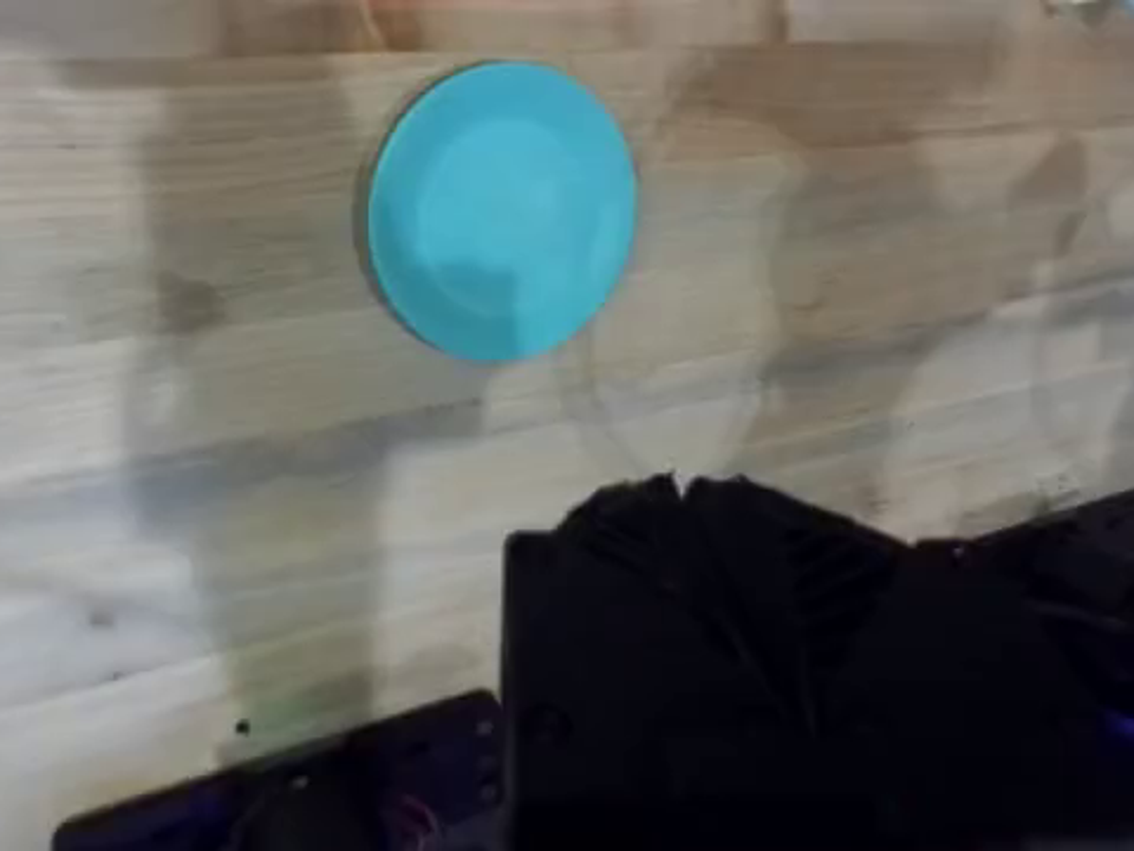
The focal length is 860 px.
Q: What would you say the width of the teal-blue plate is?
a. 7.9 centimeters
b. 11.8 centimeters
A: b.
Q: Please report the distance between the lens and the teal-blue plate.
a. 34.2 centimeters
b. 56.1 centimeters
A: a.
